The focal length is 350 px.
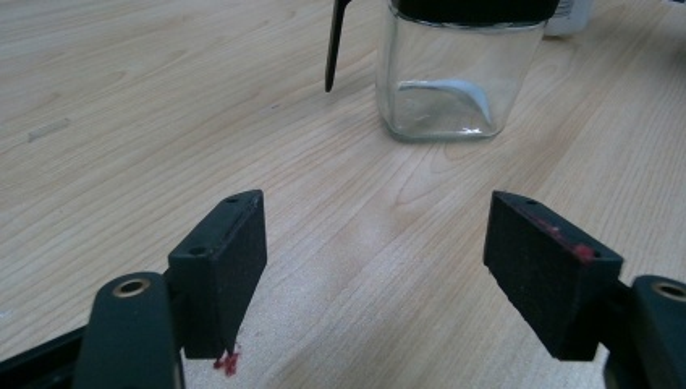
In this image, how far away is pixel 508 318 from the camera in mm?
128

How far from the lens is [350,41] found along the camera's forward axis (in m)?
0.29

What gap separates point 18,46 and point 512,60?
35.7 cm

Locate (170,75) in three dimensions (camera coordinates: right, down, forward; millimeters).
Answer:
(-122, -84, 248)

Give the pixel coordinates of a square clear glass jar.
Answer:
(457,73)

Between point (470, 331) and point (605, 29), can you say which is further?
point (605, 29)

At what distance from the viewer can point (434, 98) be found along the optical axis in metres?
0.18

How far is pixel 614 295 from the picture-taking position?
6.4 cm

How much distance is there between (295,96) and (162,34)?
0.506ft

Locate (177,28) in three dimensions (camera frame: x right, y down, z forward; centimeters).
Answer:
(-14.4, -14.5, 30.4)

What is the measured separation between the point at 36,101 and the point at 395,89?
0.742ft

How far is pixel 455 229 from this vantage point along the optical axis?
157mm

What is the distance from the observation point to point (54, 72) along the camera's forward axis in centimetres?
24.8

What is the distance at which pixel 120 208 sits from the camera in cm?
16.2

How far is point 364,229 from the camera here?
156 mm

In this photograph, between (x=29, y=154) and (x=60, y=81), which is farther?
(x=60, y=81)

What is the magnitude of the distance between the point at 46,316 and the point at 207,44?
9.03 inches

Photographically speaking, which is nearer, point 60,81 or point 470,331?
point 470,331
